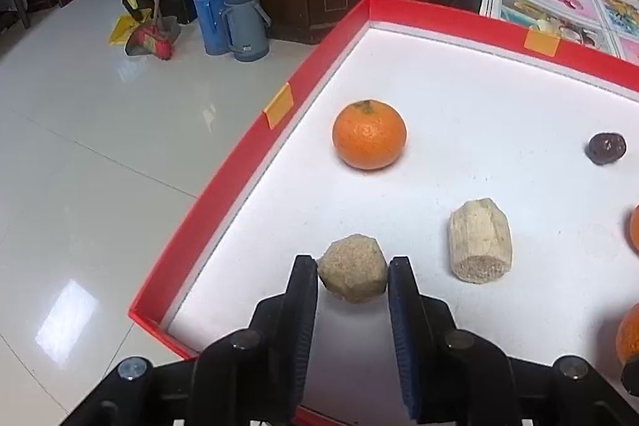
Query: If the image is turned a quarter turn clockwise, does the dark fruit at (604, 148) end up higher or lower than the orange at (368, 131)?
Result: lower
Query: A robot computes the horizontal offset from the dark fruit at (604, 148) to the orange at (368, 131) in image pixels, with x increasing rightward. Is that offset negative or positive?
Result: negative
